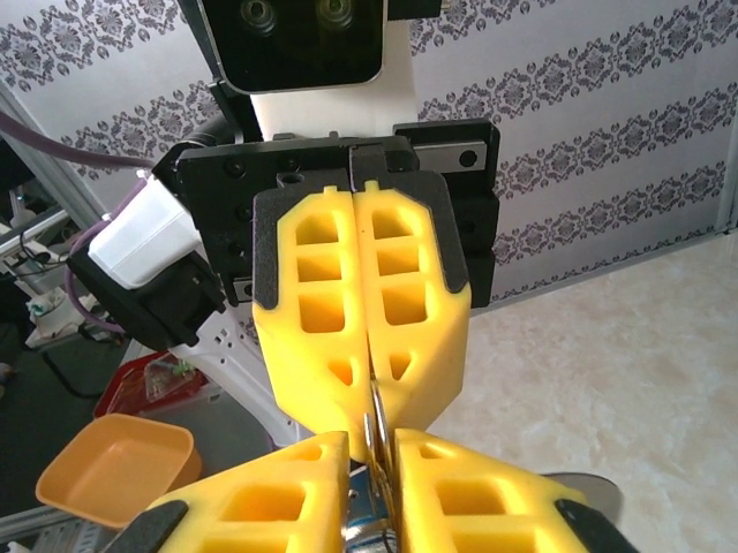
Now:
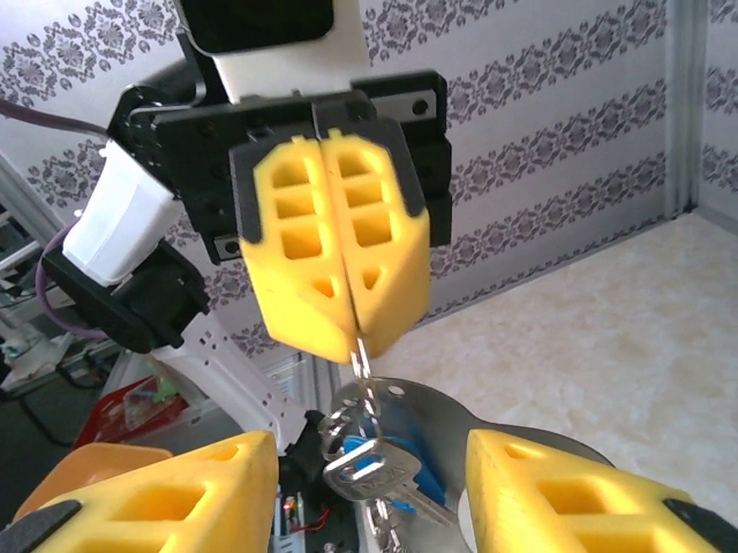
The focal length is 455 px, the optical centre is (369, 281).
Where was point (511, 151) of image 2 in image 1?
[561, 151]
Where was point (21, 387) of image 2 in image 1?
[45, 345]
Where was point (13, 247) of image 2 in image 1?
[42, 213]
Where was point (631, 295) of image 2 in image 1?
[673, 313]
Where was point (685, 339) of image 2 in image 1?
[730, 368]
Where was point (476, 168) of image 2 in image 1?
[522, 166]
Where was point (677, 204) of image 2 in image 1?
[731, 217]
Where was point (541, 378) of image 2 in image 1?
[571, 393]
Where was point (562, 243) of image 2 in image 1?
[601, 249]
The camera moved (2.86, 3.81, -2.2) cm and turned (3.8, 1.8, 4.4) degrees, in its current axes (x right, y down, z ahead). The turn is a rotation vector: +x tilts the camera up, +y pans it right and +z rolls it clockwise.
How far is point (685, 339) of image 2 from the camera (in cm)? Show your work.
Same point in image 1: (730, 368)
Lens distortion: small
With the camera's turn undone = (730, 368) rotated by (-3.8, -1.8, -4.4) degrees = (718, 370)
Shift in x = 718 - 685 = 33 px
Pixels from centre = 718 - 369 = 349 px
Depth = (focal length × move right - pixels from centre × move ahead) / shift = (455 × 2.86 - 349 × (-2.2)) / 33 = (1301.3 - (-767.8)) / 33 = 2069.1 / 33 = 62.7 cm
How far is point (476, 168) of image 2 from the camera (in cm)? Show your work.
Same point in image 1: (522, 166)
Lens distortion: small
With the camera's turn undone = (522, 166) rotated by (-3.8, -1.8, -4.4) degrees = (496, 188)
Shift in x = 496 - 476 = 20 px
Pixels from centre = 496 - 369 = 127 px
Depth = (focal length × move right - pixels from centre × move ahead) / shift = (455 × 2.86 - 127 × (-2.2)) / 20 = (1301.3 - (-279.4)) / 20 = 1580.7 / 20 = 79.0 cm
